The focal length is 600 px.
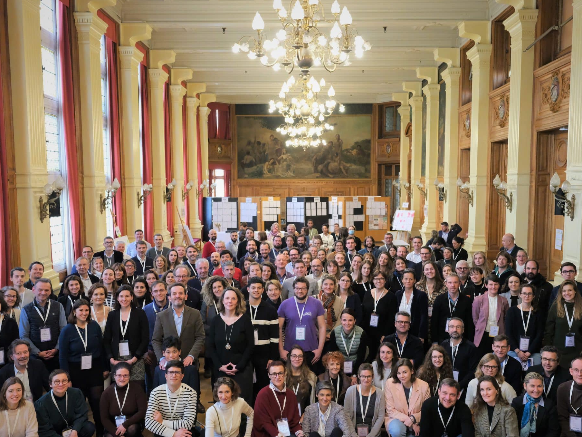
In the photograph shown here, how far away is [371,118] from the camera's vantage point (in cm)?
2972

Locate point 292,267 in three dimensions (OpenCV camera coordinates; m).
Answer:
(0.02, 0.71, 8.72)

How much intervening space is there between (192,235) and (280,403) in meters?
16.8

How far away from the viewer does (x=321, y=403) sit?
5685mm

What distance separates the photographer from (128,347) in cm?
649

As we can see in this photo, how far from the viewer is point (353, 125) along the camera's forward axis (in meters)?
29.8

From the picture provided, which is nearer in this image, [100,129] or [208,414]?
[208,414]

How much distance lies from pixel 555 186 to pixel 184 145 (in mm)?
15785

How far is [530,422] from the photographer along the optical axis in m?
5.47

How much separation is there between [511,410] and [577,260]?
14.7ft

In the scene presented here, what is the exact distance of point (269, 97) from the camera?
2804cm

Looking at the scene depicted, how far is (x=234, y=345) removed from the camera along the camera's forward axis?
6401mm

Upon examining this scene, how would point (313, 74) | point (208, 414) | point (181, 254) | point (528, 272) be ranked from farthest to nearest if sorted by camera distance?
point (313, 74), point (181, 254), point (528, 272), point (208, 414)

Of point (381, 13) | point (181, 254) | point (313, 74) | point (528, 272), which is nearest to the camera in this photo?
point (528, 272)

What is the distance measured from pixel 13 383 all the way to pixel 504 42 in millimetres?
12282

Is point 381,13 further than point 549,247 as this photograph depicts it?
Yes

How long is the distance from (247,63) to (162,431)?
1629 cm

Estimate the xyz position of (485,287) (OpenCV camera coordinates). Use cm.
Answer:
(261, 93, 800)

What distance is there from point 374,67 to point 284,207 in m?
6.17

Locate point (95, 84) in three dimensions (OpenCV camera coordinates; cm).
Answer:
(-378, -258, 1183)

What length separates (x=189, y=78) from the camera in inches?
796

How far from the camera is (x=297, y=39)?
309 inches

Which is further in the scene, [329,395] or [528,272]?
[528,272]
